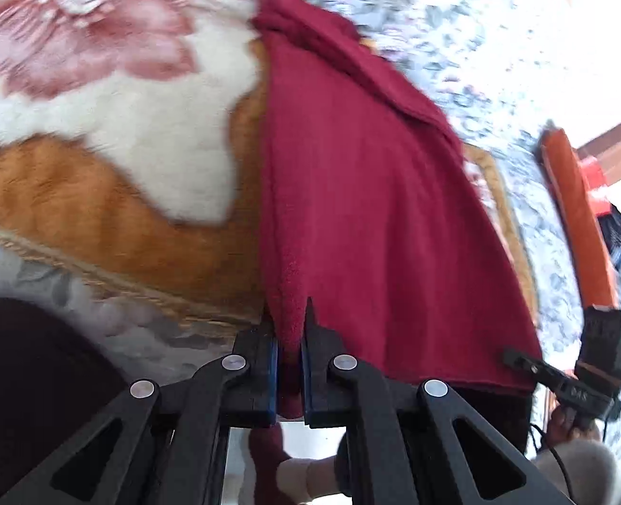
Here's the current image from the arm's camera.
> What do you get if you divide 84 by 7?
Dividing 84 by 7 gives 12.
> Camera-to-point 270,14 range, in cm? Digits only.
23.0
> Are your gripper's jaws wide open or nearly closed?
Nearly closed, pinching the cloth
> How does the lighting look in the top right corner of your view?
Very bright and washed out
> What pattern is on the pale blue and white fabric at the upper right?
A floral pattern
